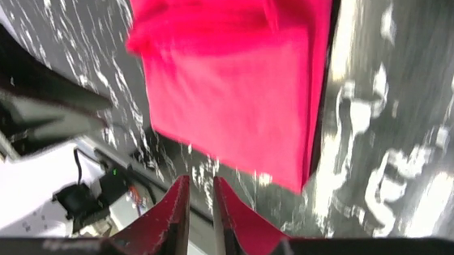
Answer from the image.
For the fingers to line up with the crimson cloth located at (229, 31), the hand should shift 1.8 cm to the right.
Depth-wise, along the approach, the crimson cloth located at (229, 31) lies in front of the fingers by 10.8 cm.
